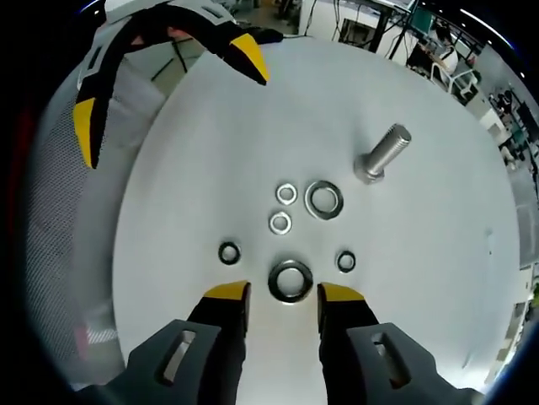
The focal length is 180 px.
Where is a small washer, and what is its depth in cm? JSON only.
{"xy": [280, 231], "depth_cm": 14.1}
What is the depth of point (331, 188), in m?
0.153
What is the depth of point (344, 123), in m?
0.179
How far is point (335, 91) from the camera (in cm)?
19.8
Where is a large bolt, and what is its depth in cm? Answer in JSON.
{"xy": [369, 164], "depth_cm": 14.1}
